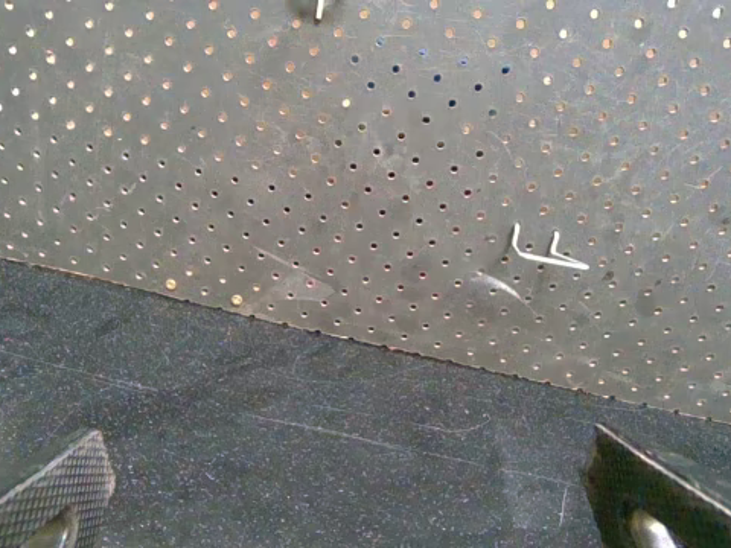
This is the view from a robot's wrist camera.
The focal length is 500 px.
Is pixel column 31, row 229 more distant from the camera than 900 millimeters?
no
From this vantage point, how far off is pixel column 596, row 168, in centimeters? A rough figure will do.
32 centimeters
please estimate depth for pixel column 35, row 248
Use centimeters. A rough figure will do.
37 centimeters
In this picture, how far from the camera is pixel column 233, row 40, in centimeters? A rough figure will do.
30 centimeters
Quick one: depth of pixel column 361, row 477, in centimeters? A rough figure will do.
28 centimeters
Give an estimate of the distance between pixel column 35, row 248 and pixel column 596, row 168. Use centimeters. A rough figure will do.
41 centimeters
